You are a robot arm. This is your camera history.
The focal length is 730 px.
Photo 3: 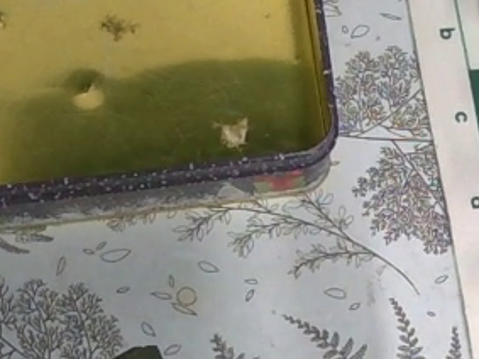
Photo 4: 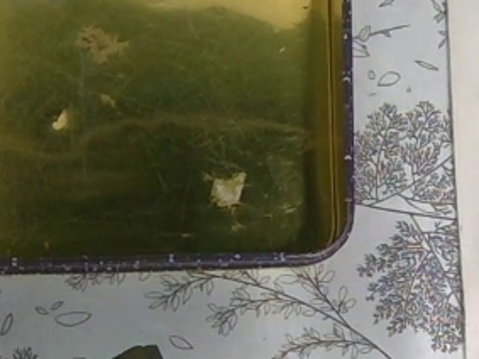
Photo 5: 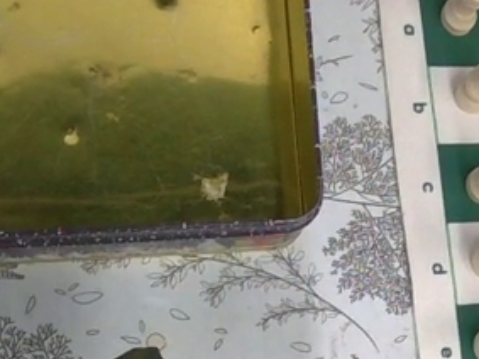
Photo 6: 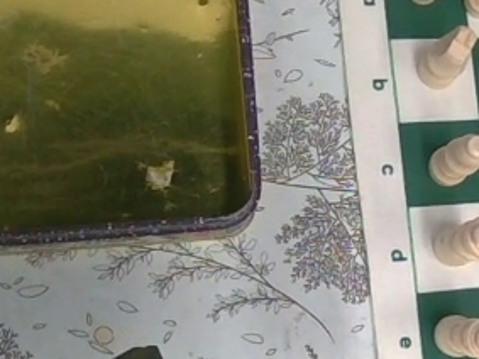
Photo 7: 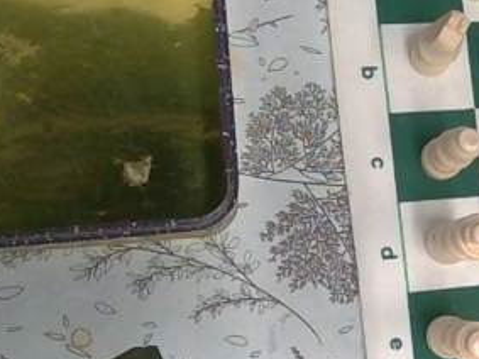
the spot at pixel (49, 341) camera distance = 0.290 meters
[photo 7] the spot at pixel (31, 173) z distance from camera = 0.296 meters
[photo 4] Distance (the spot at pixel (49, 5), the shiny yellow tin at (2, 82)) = 0.030 meters
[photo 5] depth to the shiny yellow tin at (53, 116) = 0.316 meters
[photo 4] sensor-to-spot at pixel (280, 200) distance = 0.253 meters
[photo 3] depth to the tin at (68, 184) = 0.252 meters
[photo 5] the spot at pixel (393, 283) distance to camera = 0.311 meters
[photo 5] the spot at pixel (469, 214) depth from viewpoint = 0.319 meters
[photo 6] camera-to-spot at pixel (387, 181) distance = 0.310 meters
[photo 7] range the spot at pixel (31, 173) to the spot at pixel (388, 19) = 0.153 meters
